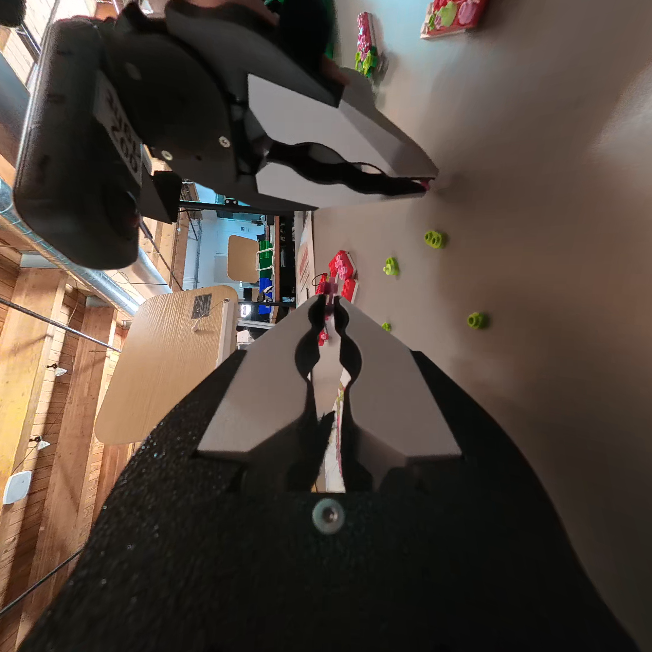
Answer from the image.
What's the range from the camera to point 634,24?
7.5 cm.
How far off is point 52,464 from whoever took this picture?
352.4 cm.
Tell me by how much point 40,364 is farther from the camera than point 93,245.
272.9 cm.
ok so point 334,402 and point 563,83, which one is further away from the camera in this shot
Point 334,402.
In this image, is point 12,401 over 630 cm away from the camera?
No.
